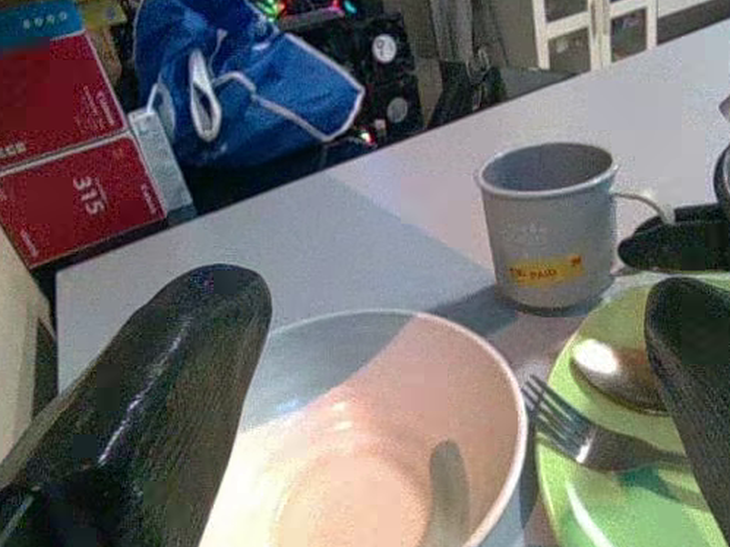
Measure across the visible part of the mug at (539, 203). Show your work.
Physical size ≈ 10.6 cm
Edges: (493, 157), (610, 274)
Size in the image = sqrt((610 - 493)^2 + (274 - 157)^2) = 165 px
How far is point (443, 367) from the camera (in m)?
0.282
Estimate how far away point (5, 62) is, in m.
0.584
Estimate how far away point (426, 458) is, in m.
0.274
